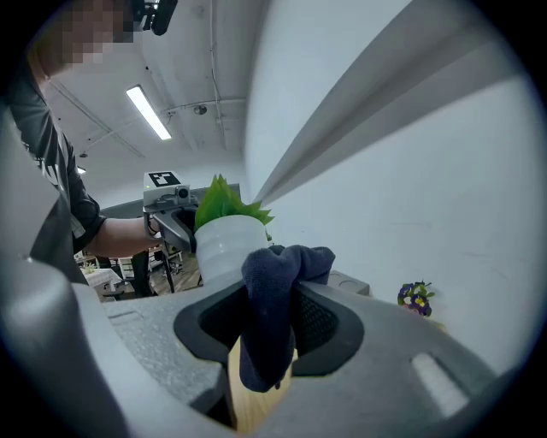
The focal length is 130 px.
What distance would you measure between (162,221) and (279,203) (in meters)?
1.299

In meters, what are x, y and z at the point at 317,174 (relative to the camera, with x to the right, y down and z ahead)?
(0.259, -0.239, 0.685)

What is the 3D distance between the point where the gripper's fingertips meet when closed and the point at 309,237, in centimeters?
83.6

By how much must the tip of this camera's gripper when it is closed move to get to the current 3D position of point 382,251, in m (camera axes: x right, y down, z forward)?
(0.412, 0.075, 0.271)

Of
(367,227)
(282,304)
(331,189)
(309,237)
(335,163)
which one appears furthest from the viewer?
(309,237)

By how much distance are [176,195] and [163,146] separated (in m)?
3.686

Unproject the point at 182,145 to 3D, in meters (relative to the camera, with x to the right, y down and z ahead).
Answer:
(-2.182, -1.743, 2.583)

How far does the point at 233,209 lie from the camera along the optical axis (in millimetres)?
157

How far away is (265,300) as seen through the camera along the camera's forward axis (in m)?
0.080

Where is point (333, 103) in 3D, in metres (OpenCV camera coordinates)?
(0.207, -0.376, 0.322)

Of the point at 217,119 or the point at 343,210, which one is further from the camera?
the point at 217,119

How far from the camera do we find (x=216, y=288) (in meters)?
0.072

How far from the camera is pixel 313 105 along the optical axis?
359 millimetres

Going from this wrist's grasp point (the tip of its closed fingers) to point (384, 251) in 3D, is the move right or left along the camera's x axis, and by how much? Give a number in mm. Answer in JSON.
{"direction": "right", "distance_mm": 413}

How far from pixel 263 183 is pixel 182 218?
1137mm

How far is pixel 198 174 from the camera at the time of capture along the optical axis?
2798mm

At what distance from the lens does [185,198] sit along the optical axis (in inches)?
8.28

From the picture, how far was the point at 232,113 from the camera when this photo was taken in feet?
6.150

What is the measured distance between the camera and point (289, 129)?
56.9 centimetres

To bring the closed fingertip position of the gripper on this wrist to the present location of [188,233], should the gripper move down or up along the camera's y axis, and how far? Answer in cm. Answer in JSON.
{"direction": "up", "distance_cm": 3.3}

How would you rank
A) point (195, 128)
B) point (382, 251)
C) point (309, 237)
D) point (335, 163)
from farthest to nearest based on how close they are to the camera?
1. point (195, 128)
2. point (309, 237)
3. point (335, 163)
4. point (382, 251)

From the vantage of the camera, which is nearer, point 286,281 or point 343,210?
point 286,281

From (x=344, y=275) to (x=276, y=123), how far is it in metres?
0.954

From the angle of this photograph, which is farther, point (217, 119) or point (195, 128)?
point (195, 128)

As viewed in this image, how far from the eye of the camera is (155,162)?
2.510 meters

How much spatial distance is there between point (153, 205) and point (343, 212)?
0.654 m

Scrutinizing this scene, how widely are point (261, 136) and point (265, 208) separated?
118.3cm
